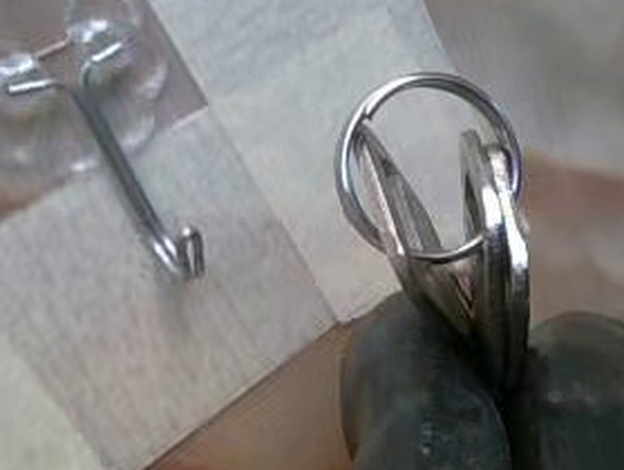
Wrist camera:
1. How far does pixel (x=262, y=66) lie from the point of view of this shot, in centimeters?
11.5 cm
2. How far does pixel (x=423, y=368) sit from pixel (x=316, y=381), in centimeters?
3.5 cm
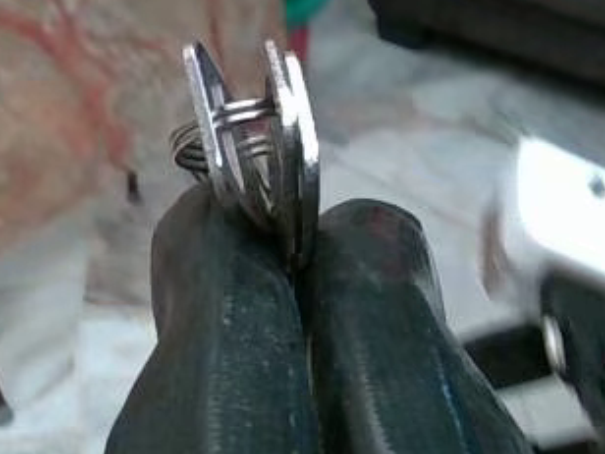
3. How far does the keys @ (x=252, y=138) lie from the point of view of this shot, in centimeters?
7.9 cm
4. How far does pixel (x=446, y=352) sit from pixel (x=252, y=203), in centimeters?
2.5 cm
